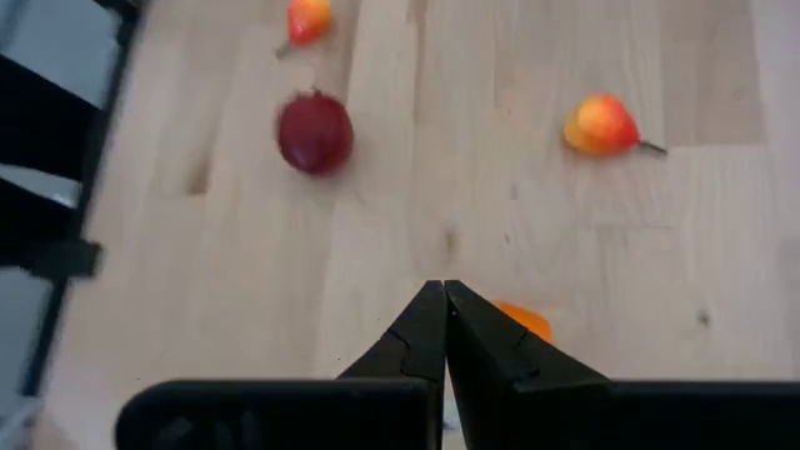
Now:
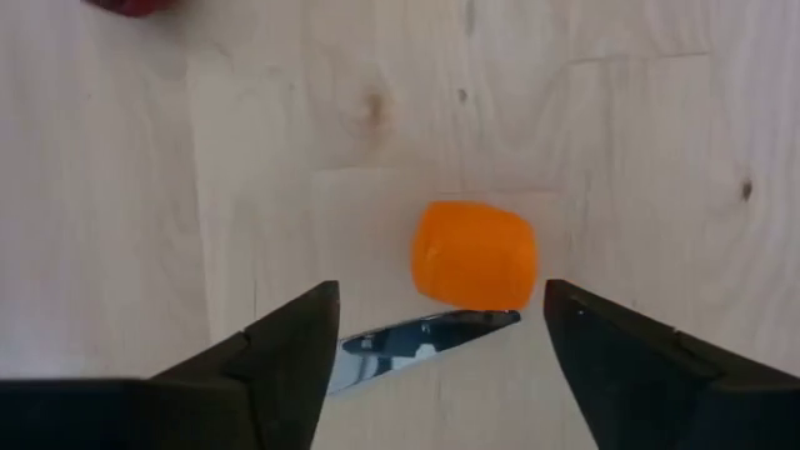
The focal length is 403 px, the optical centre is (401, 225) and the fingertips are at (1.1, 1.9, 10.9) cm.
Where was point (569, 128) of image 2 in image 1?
[577, 265]
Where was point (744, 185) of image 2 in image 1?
[700, 315]
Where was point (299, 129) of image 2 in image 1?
[398, 249]
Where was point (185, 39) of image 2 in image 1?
[337, 191]
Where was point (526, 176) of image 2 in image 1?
[548, 293]
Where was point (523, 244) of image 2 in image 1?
[542, 329]
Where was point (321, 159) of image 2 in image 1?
[409, 268]
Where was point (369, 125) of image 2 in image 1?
[445, 251]
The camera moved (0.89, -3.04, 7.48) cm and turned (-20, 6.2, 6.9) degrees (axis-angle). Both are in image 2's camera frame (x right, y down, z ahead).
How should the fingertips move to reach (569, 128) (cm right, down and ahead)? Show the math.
Match in image 1: (577, 265)
Lens distortion: small
With the camera's turn undone = (577, 265) rotated by (20, -6.2, -6.9) degrees = (527, 104)
Disparity in x = 527 - 569 = -42 px
Pixels from centre = 527 - 401 = 126 px
Depth = (focal length × move right - pixels from centre × move ahead) / disparity = (403 × 0.89 - 126 × 7.48) / (-42) = (358.67 - 942.48) / (-42) = -583.81 / (-42) = 13.9 cm
Right of the camera = (x - centre x) × depth / focal length = (569 - 401) × 13.9 / 403 = 5.8 cm
Down from the camera = (y - centre y) × depth / focal length = (128 - 225) × 13.9 / 403 = -3.3 cm
Offset = (right, down, depth) - fingertips = (5.8, -3.3, 13.9) - (1.1, 1.9, 10.9) = (4.7, -5.2, 3.0) cm
Between the fingers? no
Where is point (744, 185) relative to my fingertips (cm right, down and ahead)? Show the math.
Match in image 1: (700, 315)
Lens distortion: small
With the camera's turn undone = (700, 315) rotated by (20, -6.2, -6.9) degrees = (637, 140)
Disparity in x = 637 - 744 = -107 px
Pixels from centre = 637 - 401 = 236 px
Depth = (focal length × move right - pixels from centre × move ahead) / disparity = (403 × 0.89 - 236 × 7.48) / (-107) = (358.67 - 1765.28) / (-107) = -1406.61 / (-107) = 13.1 cm
Right of the camera ≈ 11.3 cm
Down from the camera ≈ -1.3 cm
Offset = (right, down, depth) - fingertips = (11.3, -1.3, 13.1) - (1.1, 1.9, 10.9) = (10.2, -3.2, 2.2) cm
Between the fingers? no
